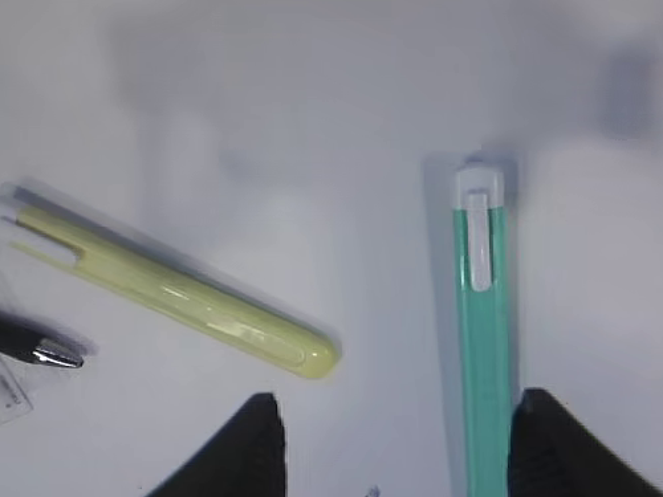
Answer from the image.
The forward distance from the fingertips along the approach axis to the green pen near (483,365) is 3 in.
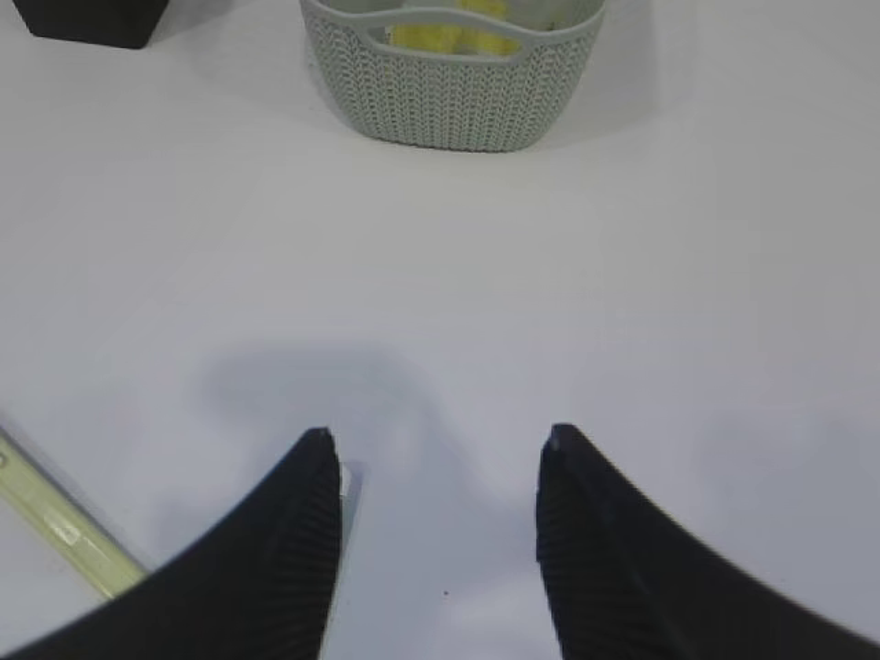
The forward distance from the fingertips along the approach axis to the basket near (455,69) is 9 in.
